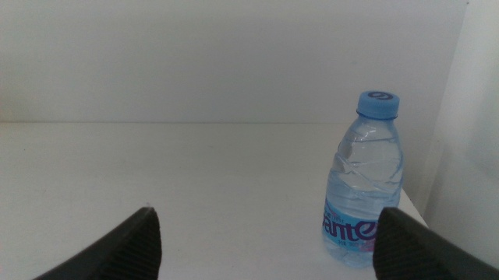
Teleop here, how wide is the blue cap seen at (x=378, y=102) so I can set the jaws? Roughly 29 millimetres
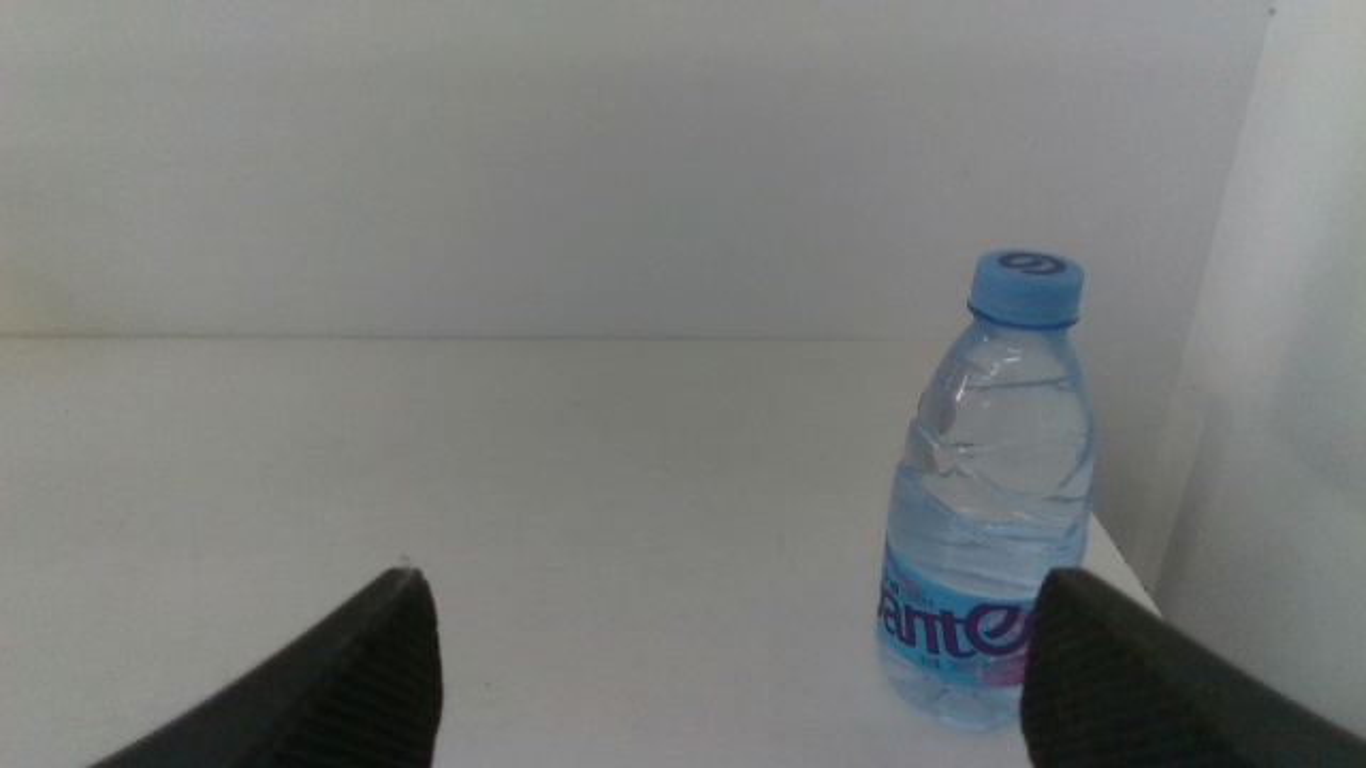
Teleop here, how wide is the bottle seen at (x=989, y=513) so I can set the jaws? Roughly 60 millimetres
